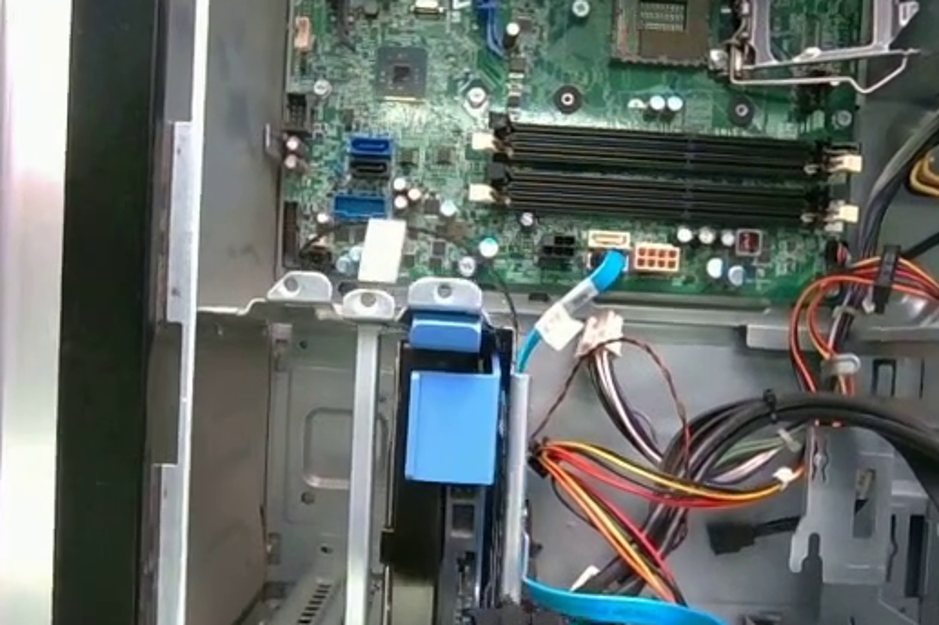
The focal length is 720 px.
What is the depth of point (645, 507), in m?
0.292
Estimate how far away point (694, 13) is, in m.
0.303
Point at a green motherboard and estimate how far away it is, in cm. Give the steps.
Pixel: (507, 86)
Edges: (285, 93), (852, 111)
Span in pixels = sqrt((852 - 285)**2 + (111 - 93)**2) = 567 px
Actual span ~ 24.1 cm
Depth = focal length * actual span / span in pixels = 720 * 24.1 / 567 = 30.6 cm
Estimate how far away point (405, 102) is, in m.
0.306
